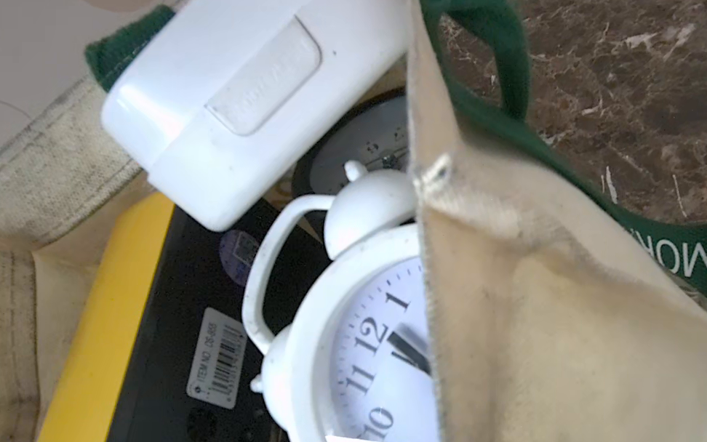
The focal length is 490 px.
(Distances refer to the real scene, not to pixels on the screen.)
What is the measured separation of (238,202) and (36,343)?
94mm

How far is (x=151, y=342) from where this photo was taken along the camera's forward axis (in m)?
0.167

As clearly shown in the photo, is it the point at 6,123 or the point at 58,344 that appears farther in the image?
the point at 6,123

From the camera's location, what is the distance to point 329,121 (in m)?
0.143

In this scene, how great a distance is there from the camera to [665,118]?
28.0cm

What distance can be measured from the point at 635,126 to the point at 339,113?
23.7 centimetres

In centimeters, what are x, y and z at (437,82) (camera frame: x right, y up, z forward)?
(1.9, 2.7, 10.9)

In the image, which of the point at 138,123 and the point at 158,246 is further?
the point at 158,246

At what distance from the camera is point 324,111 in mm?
141

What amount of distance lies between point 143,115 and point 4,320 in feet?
0.301

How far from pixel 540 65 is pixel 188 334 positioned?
0.968ft

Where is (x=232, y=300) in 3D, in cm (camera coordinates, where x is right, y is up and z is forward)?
(-4.0, -2.7, 18.9)

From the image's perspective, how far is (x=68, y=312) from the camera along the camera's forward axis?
20.1 cm

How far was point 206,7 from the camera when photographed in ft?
0.454

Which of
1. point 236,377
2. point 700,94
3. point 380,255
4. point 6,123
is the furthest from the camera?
point 6,123

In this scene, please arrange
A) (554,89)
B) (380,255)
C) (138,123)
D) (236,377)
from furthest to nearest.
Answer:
1. (554,89)
2. (236,377)
3. (138,123)
4. (380,255)

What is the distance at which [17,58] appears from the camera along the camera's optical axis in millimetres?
590

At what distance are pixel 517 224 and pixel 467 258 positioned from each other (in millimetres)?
13

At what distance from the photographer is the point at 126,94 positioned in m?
0.147

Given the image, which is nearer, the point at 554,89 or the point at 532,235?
the point at 532,235

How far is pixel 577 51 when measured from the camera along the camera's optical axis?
33.9cm

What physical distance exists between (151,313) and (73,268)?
0.171 feet

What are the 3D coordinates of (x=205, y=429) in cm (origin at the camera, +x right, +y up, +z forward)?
(-4.5, -6.2, 16.5)
